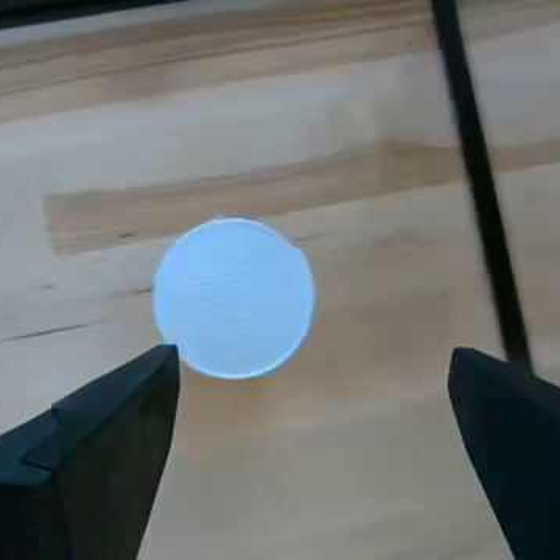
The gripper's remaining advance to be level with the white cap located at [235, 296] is 3.9cm.
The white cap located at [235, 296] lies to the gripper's left.
